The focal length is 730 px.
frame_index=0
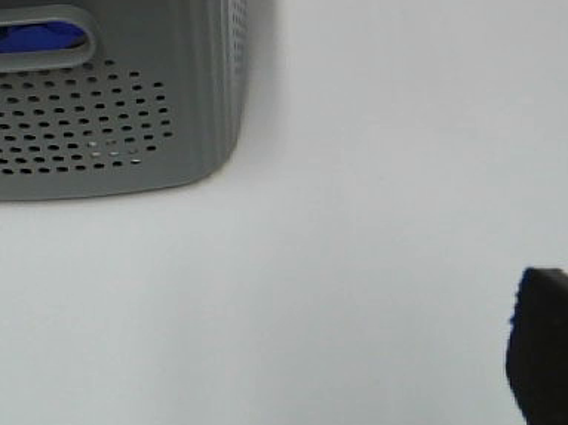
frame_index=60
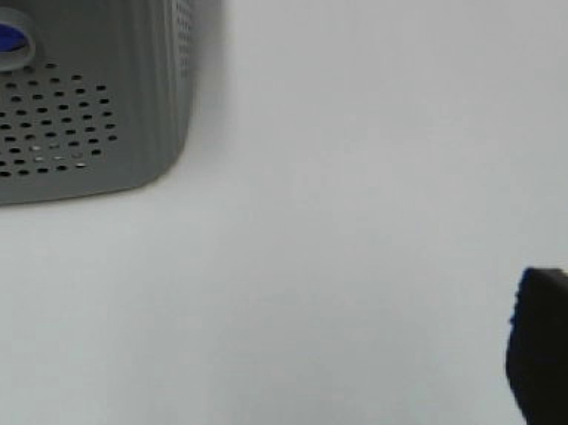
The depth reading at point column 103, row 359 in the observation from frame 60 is 14.9 inches.
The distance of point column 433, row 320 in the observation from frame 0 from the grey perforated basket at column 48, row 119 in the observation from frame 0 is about 8.8 inches.
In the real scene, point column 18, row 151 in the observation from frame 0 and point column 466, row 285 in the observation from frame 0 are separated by 9.9 inches, point to point.
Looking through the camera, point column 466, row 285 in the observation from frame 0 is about 16.1 inches away.
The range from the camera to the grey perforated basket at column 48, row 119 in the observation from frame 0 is 14.3 inches.
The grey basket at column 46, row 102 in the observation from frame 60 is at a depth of 13.8 inches.
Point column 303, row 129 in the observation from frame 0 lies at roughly 18.4 inches from the camera.
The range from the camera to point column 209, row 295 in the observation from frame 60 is 15.8 inches.
